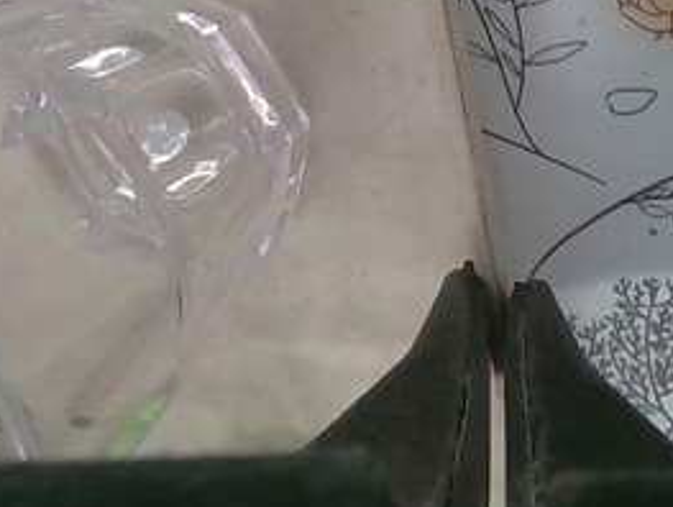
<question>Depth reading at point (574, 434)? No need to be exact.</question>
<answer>9 cm</answer>
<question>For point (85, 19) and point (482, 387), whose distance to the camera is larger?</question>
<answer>point (85, 19)</answer>
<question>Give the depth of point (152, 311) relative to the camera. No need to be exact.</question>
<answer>19 cm</answer>
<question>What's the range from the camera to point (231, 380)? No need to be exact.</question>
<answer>19 cm</answer>
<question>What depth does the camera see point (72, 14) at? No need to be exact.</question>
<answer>17 cm</answer>
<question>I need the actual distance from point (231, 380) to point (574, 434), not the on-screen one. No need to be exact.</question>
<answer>11 cm</answer>
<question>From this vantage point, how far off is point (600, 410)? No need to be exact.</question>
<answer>9 cm</answer>
